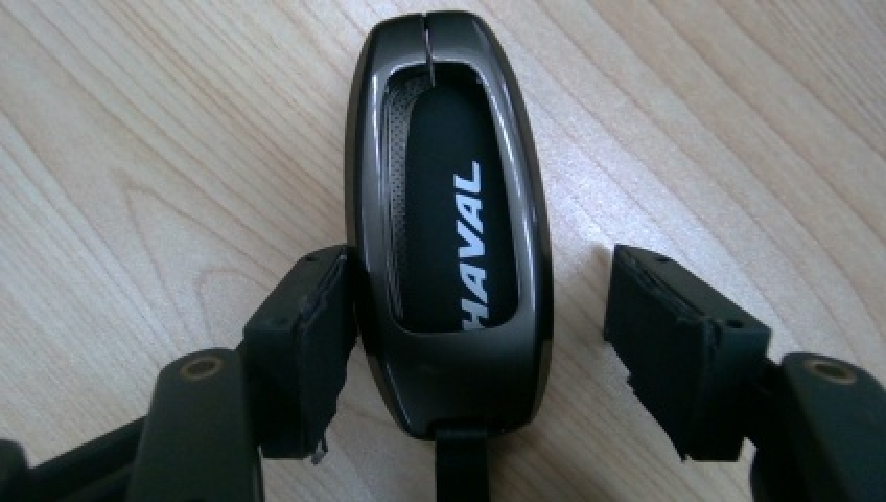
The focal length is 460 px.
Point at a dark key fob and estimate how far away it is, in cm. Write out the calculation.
Position in the image: (444, 197)
Edge pixels: (350, 235), (543, 215)
Size in the image = sqrt((543 - 350)^2 + (235 - 215)^2) = 194 px
Real size ≈ 3.7 cm
Distance = focal length * real size / size in the image = 460 * 3.7 / 194 = 8.8 cm
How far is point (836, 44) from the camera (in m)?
0.105
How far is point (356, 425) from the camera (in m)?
0.108
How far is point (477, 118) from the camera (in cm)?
9.3
